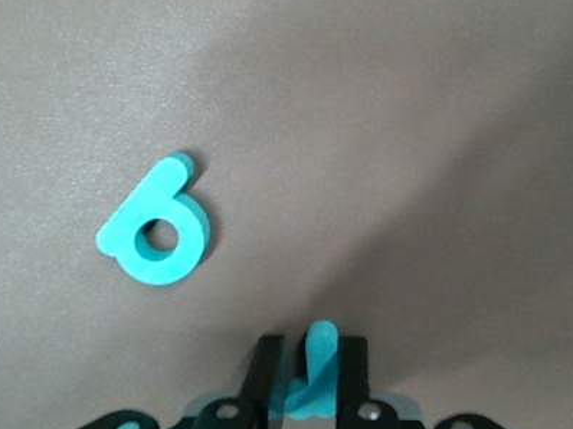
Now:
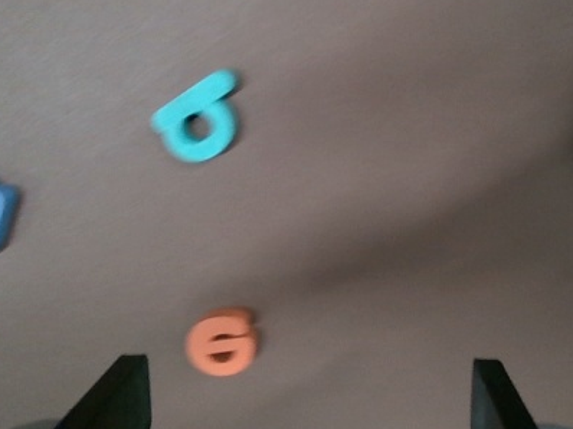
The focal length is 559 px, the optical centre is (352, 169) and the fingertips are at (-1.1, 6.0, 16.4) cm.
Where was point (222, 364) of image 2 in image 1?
out of view
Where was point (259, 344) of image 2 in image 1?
out of view
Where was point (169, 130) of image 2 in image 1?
[125, 248]
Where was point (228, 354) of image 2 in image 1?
out of view
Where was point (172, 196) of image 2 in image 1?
[152, 333]
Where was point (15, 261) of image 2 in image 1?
out of view
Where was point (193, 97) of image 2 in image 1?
[143, 198]
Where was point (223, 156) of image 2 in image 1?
[205, 264]
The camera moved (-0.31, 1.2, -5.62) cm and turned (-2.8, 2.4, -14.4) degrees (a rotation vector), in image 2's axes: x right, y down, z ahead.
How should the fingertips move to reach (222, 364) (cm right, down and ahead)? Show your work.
Match in image 1: out of view, so can't triangulate
Depth ≈ 21.8 cm
Right of the camera = (x - centre x) * depth / focal length = (222 - 352) * 21.8 / 559 = -5.1 cm
Down from the camera = (y - centre y) * depth / focal length = (364 - 169) * 21.8 / 559 = 7.6 cm
From the fingertips = (right, down, depth) - fingertips = (-5.1, 7.6, 21.8) - (-1.1, 6.0, 16.4) = (-4.0, 1.6, 5.4) cm
Is that point where the fingertips would close? no
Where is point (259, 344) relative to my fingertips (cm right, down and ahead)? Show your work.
Match in image 1: out of view, so can't triangulate
Depth ≈ 22.5 cm
Right of the camera = (x - centre x) * depth / focal length = (259 - 352) * 22.5 / 559 = -3.7 cm
Down from the camera = (y - centre y) * depth / focal length = (344 - 169) * 22.5 / 559 = 7.0 cm
From the fingertips = (right, down, depth) - fingertips = (-3.7, 7.0, 22.5) - (-1.1, 6.0, 16.4) = (-2.6, 1.0, 6.1) cm
Is that point where the fingertips would close? no
